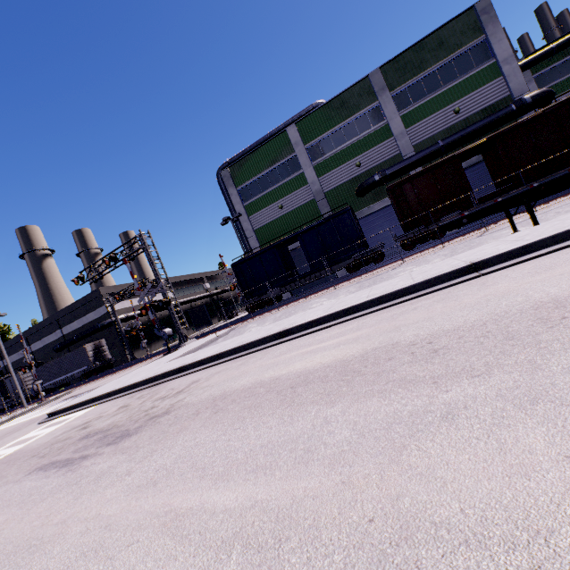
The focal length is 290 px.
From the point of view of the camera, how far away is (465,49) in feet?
70.5

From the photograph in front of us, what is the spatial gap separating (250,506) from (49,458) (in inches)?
244

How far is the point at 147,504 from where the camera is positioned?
2629 mm

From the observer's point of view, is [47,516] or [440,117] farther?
[440,117]

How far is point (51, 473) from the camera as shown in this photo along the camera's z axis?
480cm

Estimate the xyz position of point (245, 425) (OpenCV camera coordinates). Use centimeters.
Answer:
(-48, 171, 347)

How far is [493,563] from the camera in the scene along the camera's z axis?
1152 millimetres

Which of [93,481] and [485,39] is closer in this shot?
[93,481]

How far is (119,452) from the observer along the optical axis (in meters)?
4.41

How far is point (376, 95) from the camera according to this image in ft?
78.1

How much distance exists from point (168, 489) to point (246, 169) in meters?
29.7

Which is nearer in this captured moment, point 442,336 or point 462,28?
point 442,336

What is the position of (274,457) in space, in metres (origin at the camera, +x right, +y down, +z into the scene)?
(-0.09, 1.53, 2.53)

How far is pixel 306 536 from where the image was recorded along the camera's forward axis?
1621 mm

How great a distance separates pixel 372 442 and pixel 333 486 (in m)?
0.46

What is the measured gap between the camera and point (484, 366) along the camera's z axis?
2.59 m

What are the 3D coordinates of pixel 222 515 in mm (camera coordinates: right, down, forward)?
(-450, 1671, 2068)

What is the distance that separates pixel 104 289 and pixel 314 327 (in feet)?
132

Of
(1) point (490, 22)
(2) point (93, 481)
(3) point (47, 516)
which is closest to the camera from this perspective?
(3) point (47, 516)

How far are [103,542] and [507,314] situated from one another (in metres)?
4.72

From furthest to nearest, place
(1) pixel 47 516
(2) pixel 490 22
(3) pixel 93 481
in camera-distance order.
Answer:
(2) pixel 490 22, (3) pixel 93 481, (1) pixel 47 516

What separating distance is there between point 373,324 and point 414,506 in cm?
436

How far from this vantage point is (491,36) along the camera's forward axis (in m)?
20.7
